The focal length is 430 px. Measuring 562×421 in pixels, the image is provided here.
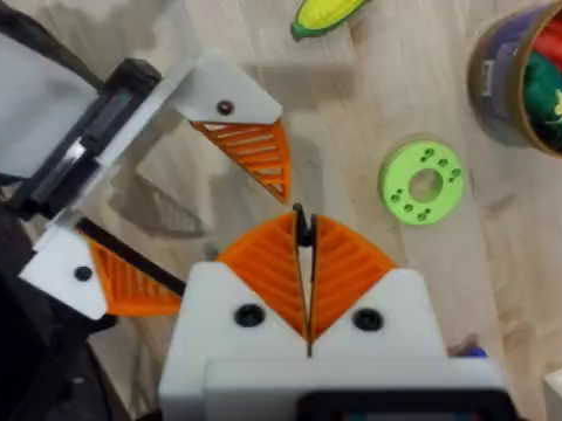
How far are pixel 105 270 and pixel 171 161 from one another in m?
0.179

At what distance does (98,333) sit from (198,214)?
6.87 inches

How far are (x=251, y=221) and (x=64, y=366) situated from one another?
0.692 feet

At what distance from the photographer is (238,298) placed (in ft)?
0.476

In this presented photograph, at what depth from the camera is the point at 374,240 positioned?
47.0 centimetres

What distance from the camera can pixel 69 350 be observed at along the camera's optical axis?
15.21 inches

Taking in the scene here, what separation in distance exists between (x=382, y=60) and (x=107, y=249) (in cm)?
30.6

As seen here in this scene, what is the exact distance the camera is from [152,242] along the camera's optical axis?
0.446m

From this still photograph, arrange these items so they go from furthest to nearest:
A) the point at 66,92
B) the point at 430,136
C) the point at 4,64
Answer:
the point at 430,136 → the point at 66,92 → the point at 4,64

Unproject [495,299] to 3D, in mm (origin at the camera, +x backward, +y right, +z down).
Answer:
(-512, 261, 109)

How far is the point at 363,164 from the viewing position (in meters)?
0.443

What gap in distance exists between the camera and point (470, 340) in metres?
0.526

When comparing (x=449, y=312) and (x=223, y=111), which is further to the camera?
(x=449, y=312)

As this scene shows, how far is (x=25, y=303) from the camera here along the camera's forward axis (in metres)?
1.324

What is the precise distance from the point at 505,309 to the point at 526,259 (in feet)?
0.224

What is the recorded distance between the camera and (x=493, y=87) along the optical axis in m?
0.373

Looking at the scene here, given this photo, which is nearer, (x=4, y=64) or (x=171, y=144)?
(x=4, y=64)

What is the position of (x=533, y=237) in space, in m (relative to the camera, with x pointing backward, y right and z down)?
(-0.492, 0.296, 0.032)

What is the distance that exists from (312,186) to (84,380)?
138.1cm

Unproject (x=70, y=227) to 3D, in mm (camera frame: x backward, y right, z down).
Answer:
(-255, -122, 10)

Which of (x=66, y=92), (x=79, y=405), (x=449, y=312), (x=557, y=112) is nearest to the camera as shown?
(x=66, y=92)

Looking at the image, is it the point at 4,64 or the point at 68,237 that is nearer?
the point at 4,64

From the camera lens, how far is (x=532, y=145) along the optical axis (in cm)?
36.6
